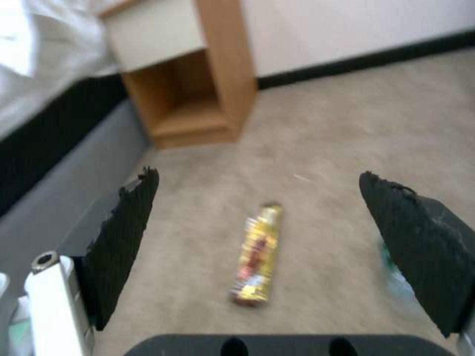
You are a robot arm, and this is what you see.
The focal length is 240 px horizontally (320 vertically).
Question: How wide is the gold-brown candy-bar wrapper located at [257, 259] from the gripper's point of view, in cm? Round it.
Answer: 9 centimetres.

